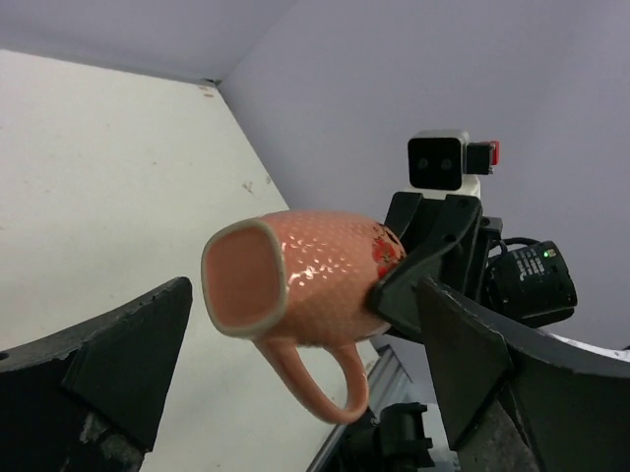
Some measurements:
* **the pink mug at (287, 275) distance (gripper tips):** 0.017 m.
